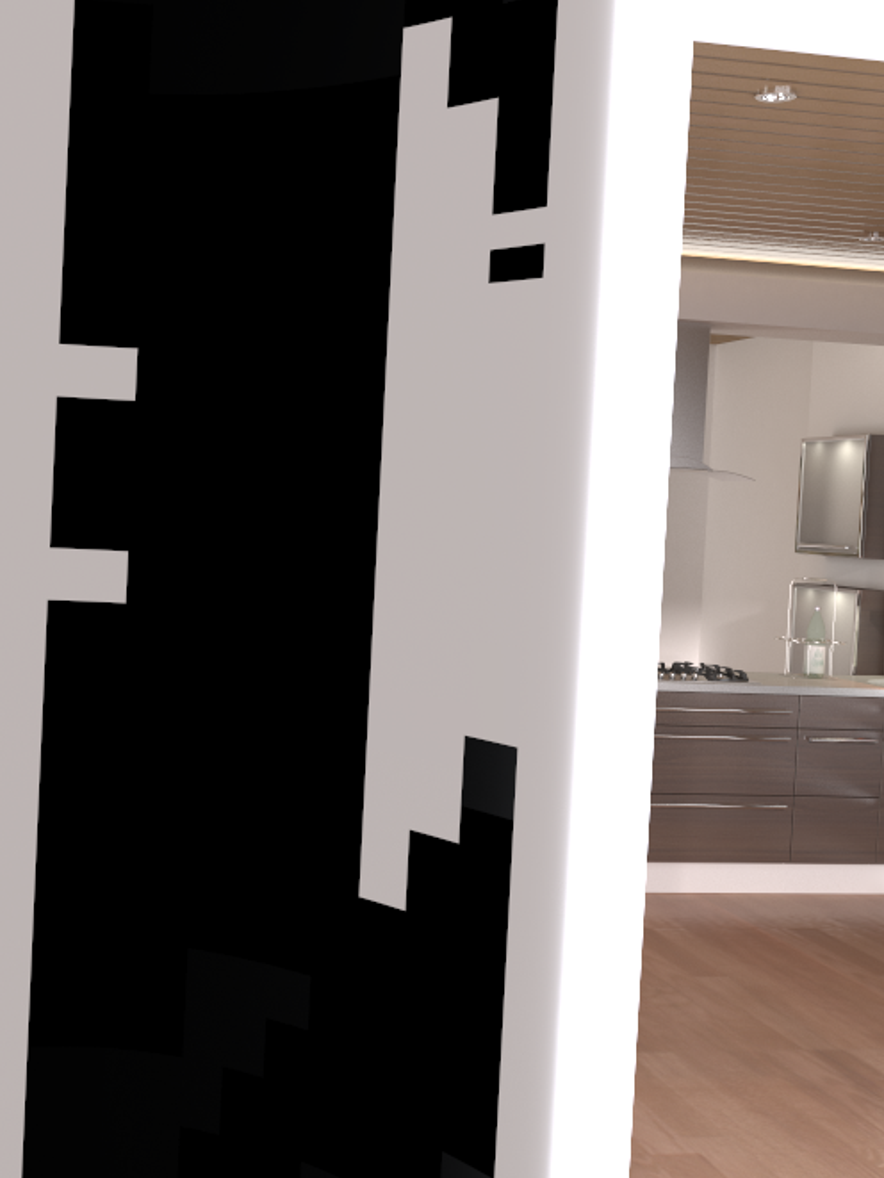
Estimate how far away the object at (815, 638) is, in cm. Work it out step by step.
Edges: (815, 607), (815, 677)
Actual span ≈ 31.3 cm
Apparent span = 677 - 607 = 70 px
Focal length ≈ 1580 px
Distance from the camera = focal length · actual span / apparent span = 1580 · 31.3 / 70 = 706.5 cm
